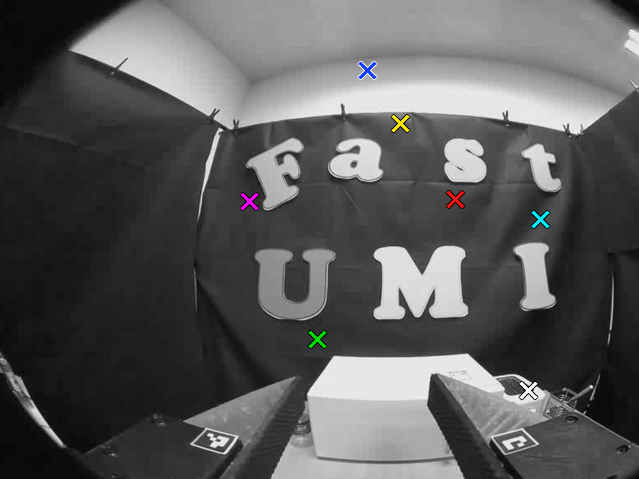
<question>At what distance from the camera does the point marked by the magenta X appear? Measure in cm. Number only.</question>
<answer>103.5</answer>
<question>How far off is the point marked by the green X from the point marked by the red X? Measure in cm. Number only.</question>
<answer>75.1</answer>
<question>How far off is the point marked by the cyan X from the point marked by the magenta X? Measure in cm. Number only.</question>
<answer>114.3</answer>
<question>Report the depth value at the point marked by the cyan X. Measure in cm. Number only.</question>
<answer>73.8</answer>
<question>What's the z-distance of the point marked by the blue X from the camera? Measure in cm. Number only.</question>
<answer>126.9</answer>
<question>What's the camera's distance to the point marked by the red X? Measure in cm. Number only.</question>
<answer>85.9</answer>
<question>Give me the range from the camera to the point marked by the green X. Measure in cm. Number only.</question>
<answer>84.9</answer>
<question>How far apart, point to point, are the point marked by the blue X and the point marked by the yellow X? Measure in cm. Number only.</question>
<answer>65.7</answer>
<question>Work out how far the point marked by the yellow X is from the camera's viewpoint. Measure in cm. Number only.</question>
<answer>99.4</answer>
